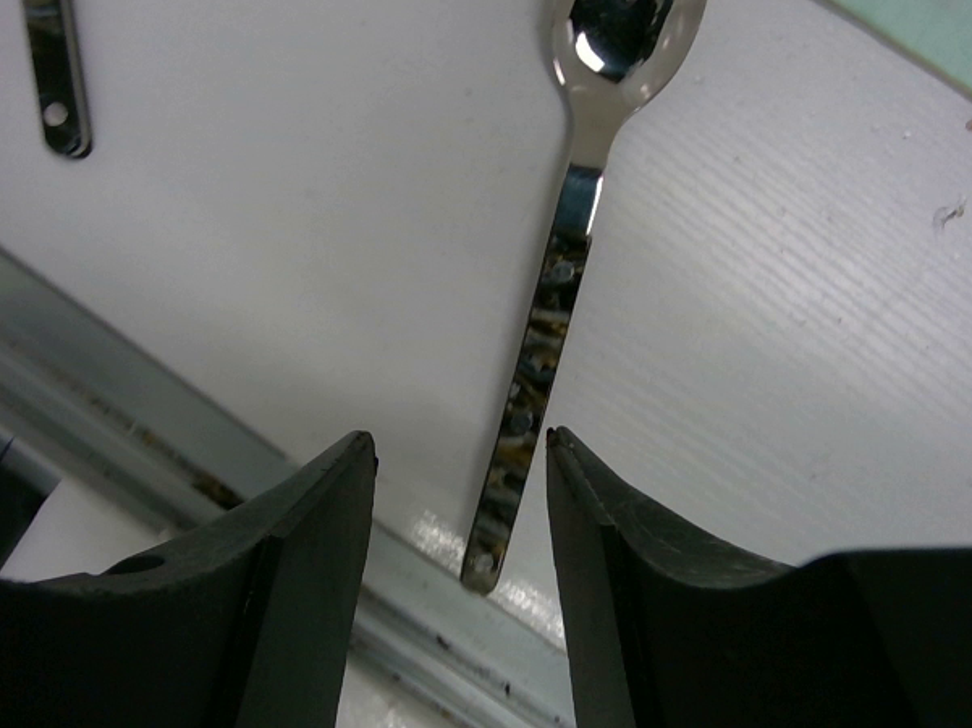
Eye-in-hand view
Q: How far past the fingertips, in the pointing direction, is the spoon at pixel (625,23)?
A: 3.9 inches.
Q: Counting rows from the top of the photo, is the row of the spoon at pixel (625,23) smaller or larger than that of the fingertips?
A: Smaller.
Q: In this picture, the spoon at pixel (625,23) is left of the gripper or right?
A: Right.
